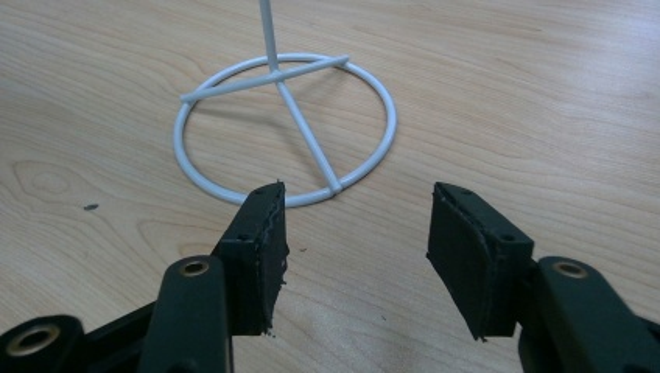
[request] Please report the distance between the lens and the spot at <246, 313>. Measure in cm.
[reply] 7.4 cm
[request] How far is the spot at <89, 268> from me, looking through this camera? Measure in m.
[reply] 0.152 m
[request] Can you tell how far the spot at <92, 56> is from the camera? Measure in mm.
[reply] 260 mm
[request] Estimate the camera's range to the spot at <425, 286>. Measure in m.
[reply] 0.142 m
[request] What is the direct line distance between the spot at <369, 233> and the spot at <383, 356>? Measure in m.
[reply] 0.053 m
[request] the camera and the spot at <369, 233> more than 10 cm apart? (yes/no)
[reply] Yes
